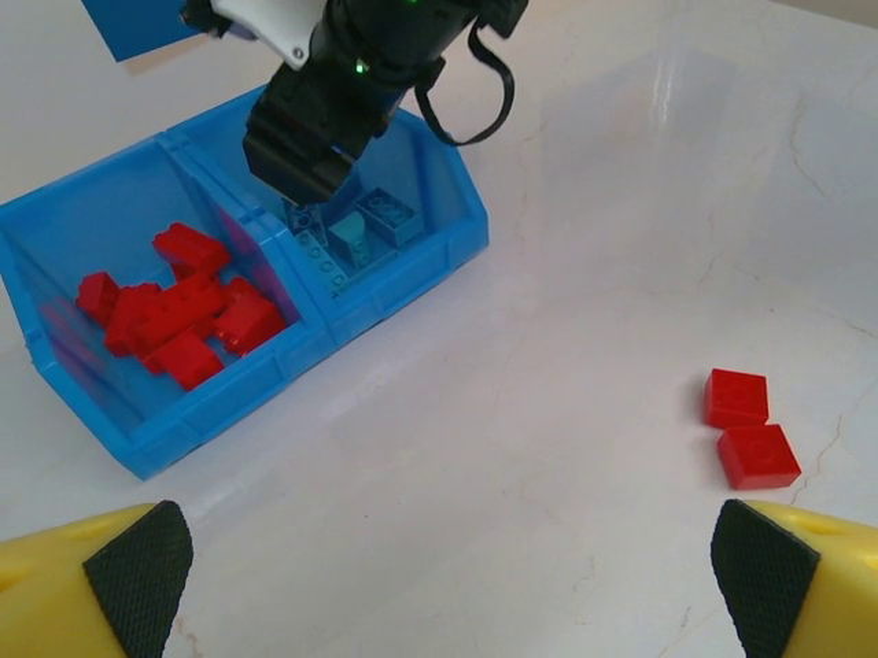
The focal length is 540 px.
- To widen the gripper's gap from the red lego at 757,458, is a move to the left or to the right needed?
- left
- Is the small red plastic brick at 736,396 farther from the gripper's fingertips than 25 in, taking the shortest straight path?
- no
